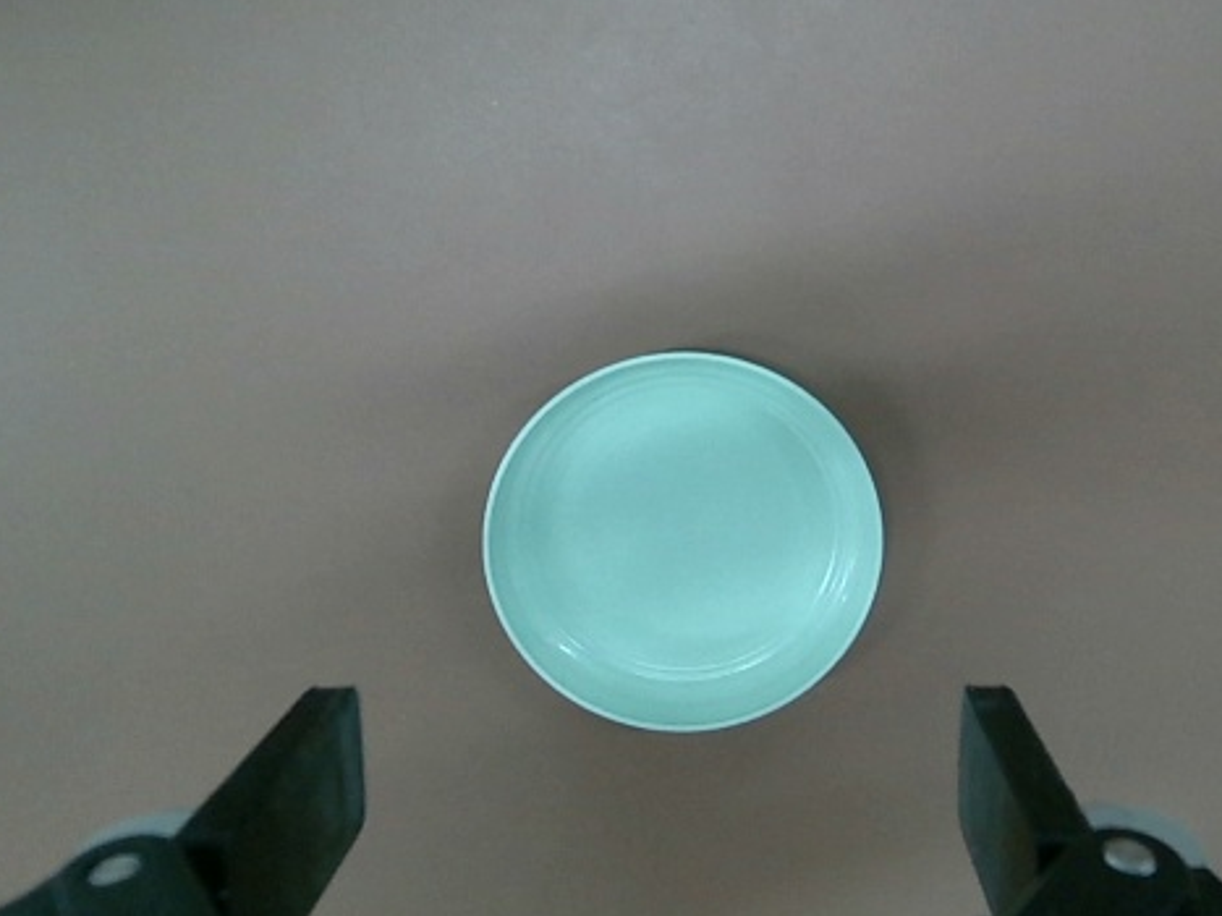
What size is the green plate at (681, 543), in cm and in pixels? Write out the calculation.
Actual size ≈ 19.7 cm
Opposite edges: (485, 541), (880, 541)
Size in the image = 880 - 485 = 395 px
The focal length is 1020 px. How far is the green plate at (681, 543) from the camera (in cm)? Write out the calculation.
Distance = focal length × actual size / size in the image = 1020 × 19.7 / 395 = 50.9 cm
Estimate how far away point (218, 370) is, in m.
0.506
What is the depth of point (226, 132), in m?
0.486
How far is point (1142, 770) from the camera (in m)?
0.562
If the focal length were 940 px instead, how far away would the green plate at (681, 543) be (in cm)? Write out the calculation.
Distance = focal length × actual size / size in the image = 940 × 19.7 / 395 = 46.9 cm
